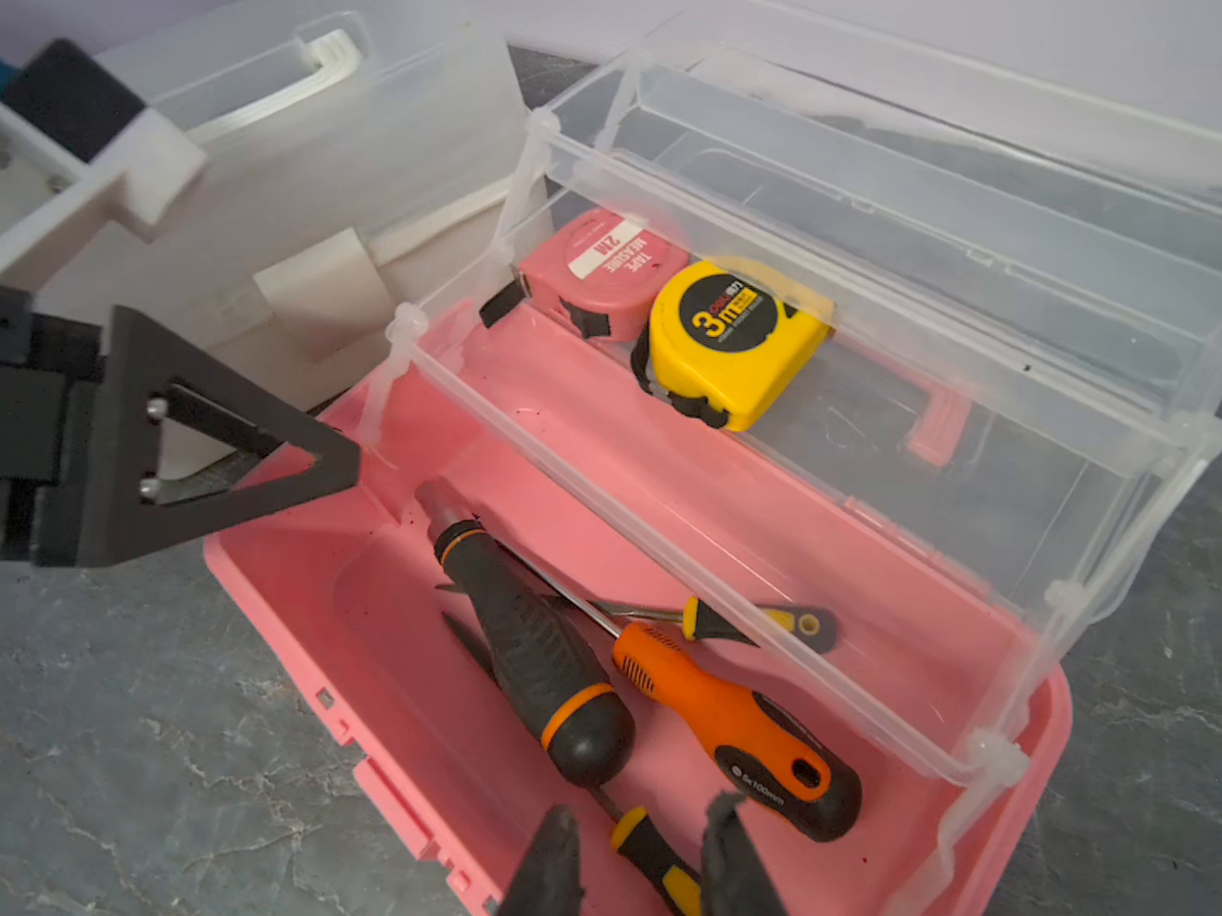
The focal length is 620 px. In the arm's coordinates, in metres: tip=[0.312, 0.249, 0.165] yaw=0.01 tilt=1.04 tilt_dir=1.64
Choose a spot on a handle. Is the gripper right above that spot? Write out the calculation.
Handle: at (638, 841)
Spot straight below the gripper: (673, 896)
Error right in the picture ≈ -0.012 m
Error up in the picture ≈ 0.016 m
Picture right, in the arm's axes = (cos(yaw), sin(yaw)) = (cos(0.01), sin(0.01)) = (1.000, 0.010)
Picture up, in the arm's axes = (-sin(yaw), cos(yaw)) = (-0.010, 1.000)
Move = error right × picture right + error up × picture up = -0.012 × (1.000, 0.010) + 0.016 × (-0.010, 1.000) = (-0.012, 0.016) m
Goal = tip + move = (0.312, 0.249) + (-0.012, 0.016) = (0.300, 0.265) m
Length of the move = √((-0.012)² + 0.016²) = 0.02000 m
Lined up (within 0.02 m)? 0.02000 ≥ 0.02, so no
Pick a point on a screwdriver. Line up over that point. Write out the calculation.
Screwdriver: at (564, 698)
Spot straight below the gripper: (673, 896)
Error right in the picture ≈ -0.036 m
Error up in the picture ≈ 0.056 m
Picture right, in the arm's axes = (cos(yaw), sin(yaw)) = (cos(0.01), sin(0.01)) = (1.000, 0.010)
Picture up, in the arm's axes = (-sin(yaw), cos(yaw)) = (-0.010, 1.000)
Move = error right × picture right + error up × picture up = -0.036 × (1.000, 0.010) + 0.056 × (-0.010, 1.000) = (-0.037, 0.056) m
Goal = tip + move = (0.312, 0.249) + (-0.037, 0.056) = (0.275, 0.305) m
Length of the move = √((-0.037)² + 0.056²) = 0.067 m
Lined up before moving (within 0.02 m)? 0.067 ≥ 0.02, so no
